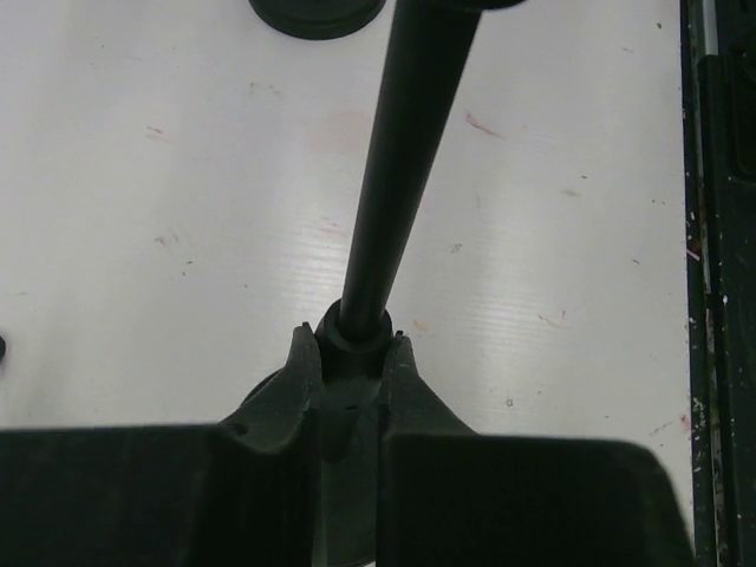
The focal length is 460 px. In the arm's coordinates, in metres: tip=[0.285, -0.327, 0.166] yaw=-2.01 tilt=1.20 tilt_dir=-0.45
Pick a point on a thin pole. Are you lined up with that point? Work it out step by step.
Thin pole: at (397, 177)
Going straight down, the gripper lands at: (361, 347)
Error right in the image ≈ 0.008 m
Error up in the image ≈ 0.015 m
Image right, in the arm's axes = (cos(yaw), sin(yaw)) = (cos(-2.01), sin(-2.01)) = (-0.425, -0.905)
Image up, in the arm's axes = (-sin(yaw), cos(yaw)) = (0.905, -0.425)
Move = error right · image right + error up · image up = 0.008 · (-0.425, -0.905) + 0.015 · (0.905, -0.425) = (0.010, -0.014) m
Target = tip + move = (0.285, -0.327) + (0.010, -0.014) = (0.295, -0.341) m
Length of the move = √(0.010² + (-0.014)²) = 0.017 m
Lined up (within 0.02 m)? 0.017 < 0.02, so yes
